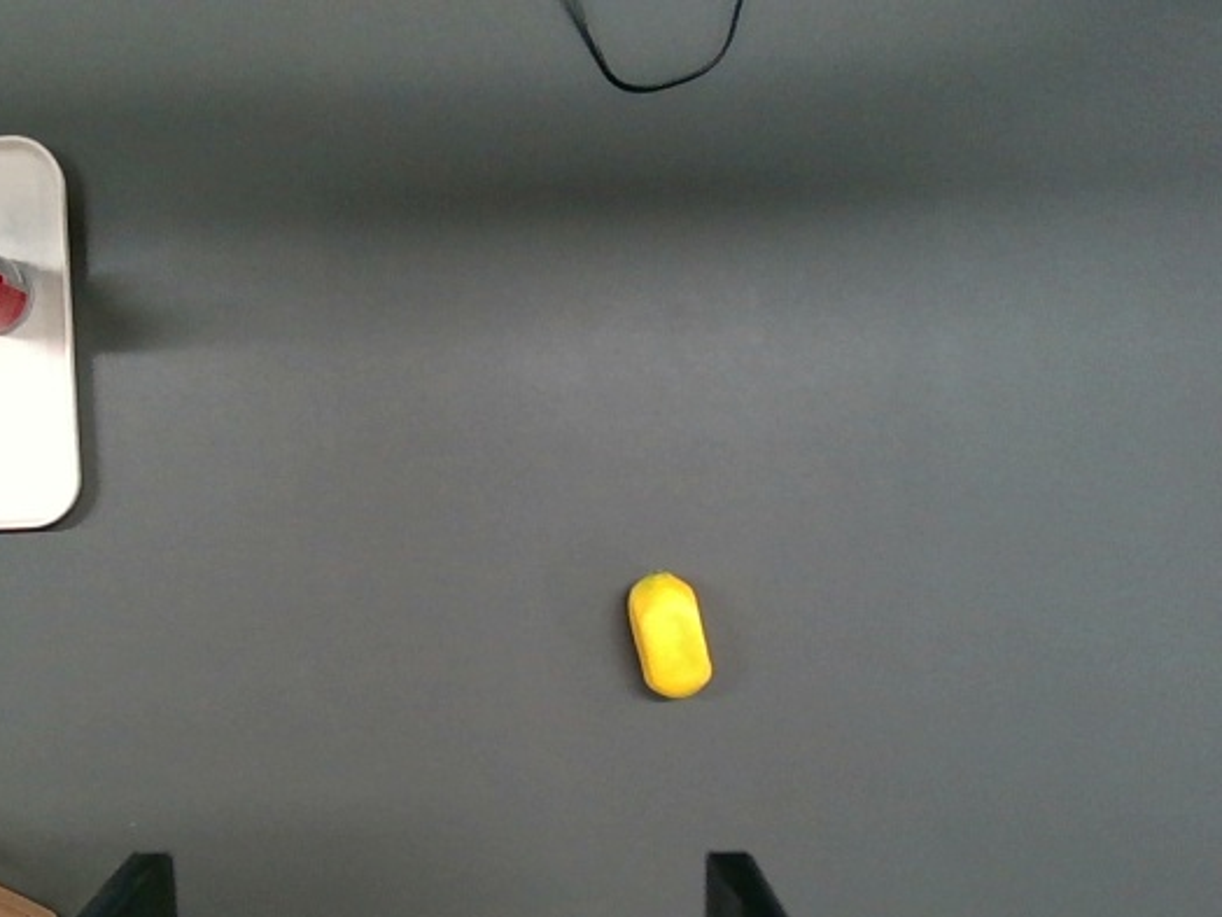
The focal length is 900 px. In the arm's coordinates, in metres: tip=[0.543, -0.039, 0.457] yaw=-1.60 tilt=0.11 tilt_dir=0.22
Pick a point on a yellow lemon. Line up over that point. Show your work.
Yellow lemon: pixel (670, 635)
Spot straight below the gripper: (496, 620)
Offset right in the image ≈ 0.111 m
Offset up in the image ≈ -0.009 m
Image right, in the arm's axes = (cos(yaw), sin(yaw)) = (cos(-1.60), sin(-1.60)) = (-0.029, -1.000)
Image up, in the arm's axes = (-sin(yaw), cos(yaw)) = (1.000, -0.029)
Move = offset right × image right + offset up × image up = 0.111 × (-0.029, -1.000) + (-0.009) × (1.000, -0.029) = (-0.012, -0.111) m
Target = tip + move = (0.543, -0.039) + (-0.012, -0.111) = (0.531, -0.150) m
Distance to move = √((-0.012)² + (-0.111)²) = 0.112 m
Lined up already (within 0.02 m)? 0.112 ≥ 0.02, so no
